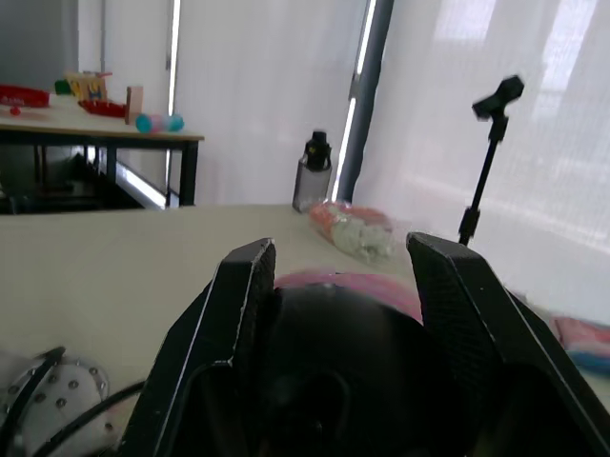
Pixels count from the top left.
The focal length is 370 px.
### In this image, which is closer: the surface at <435, 70> or the surface at <490, 302>?
That would be the surface at <490, 302>.

### So how far is the surface at <580, 326> from the black handle at pixel <334, 357>? A rough figure will do.
My estimate is 27 inches.

### If I'm looking through this camera, how far away is the surface at <50, 353>? A rough figure will do.
10 inches, roughly.

### Identify whichever of the surface at <580, 326> and the black handle at pixel <334, 357> lies farther from the camera.
That would be the surface at <580, 326>.

### For the surface at <432, 53> and the surface at <281, 291>, whose distance to the camera is larger?
The surface at <432, 53> lies farther out.

### Give the depth of the surface at <435, 309> relative to the camera. A rough figure will do.
About 3 inches.

### Calculate the distance from the surface at <50, 353> to the surface at <435, 70>. A rough figure will do.
I get 39 inches.

